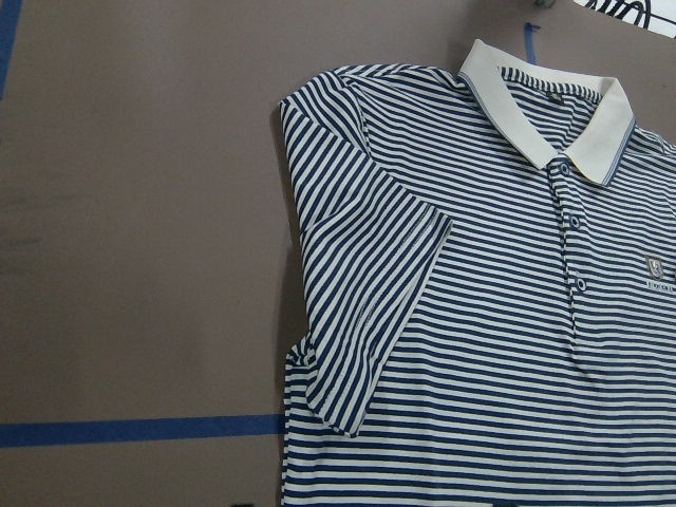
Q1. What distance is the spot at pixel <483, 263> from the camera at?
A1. about 34.8 centimeters

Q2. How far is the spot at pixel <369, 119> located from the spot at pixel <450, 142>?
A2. about 7.1 centimeters

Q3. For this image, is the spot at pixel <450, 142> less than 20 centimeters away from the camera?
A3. no

